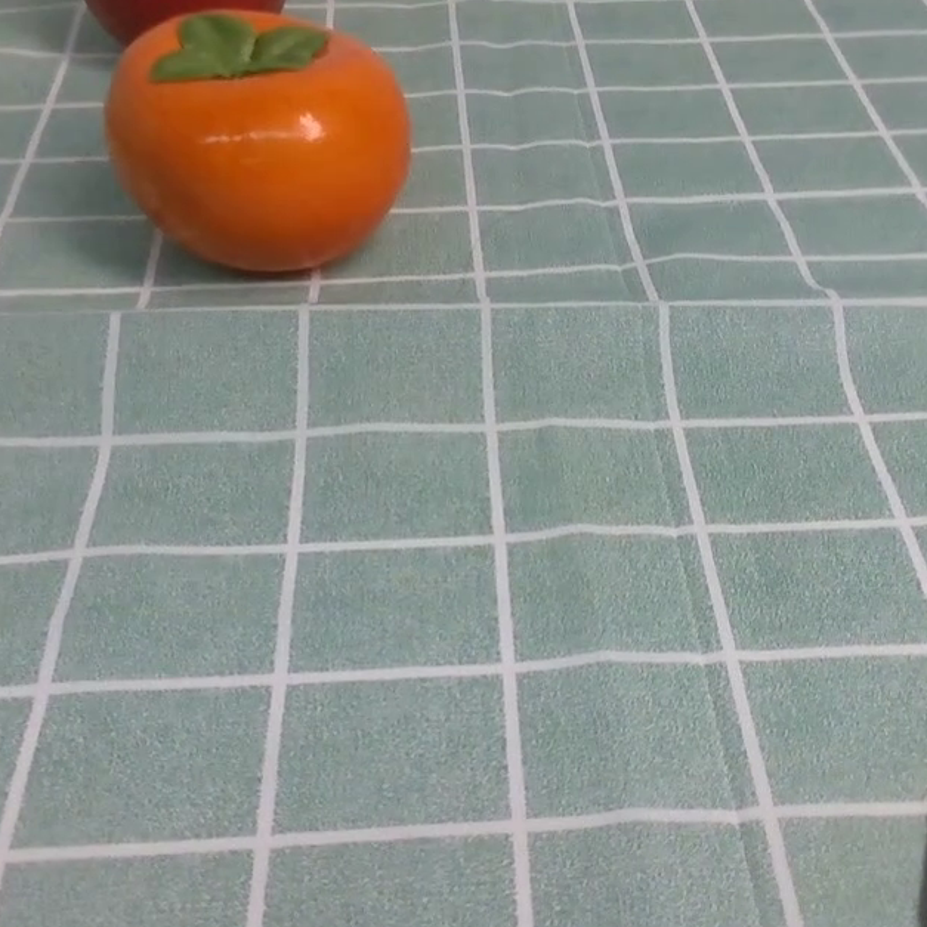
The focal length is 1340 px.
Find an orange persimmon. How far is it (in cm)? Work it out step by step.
Pixel: (256, 139)
Endpoints: (109, 87), (400, 193)
Size in pixels = sqrt((400 - 109)**2 + (193 - 87)**2) = 310 px
Actual size ~ 8.3 cm
Depth = focal length * actual size / size in pixels = 1340 * 8.3 / 310 = 35.9 cm
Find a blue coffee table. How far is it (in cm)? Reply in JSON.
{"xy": [578, 549], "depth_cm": 30.7}
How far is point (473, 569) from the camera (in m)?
0.302
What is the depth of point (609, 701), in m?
0.274
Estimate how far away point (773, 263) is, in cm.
39.7
